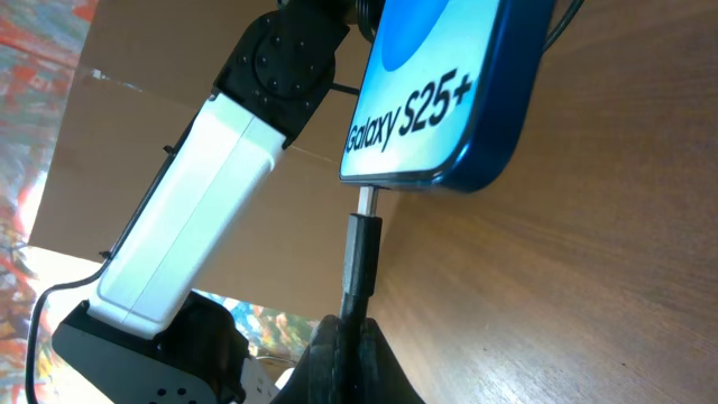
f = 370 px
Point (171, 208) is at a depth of 24.2 centimetres.
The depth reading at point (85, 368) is 25.2 centimetres.
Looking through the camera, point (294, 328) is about 268.9 centimetres away.
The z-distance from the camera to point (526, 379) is 40.3 centimetres.
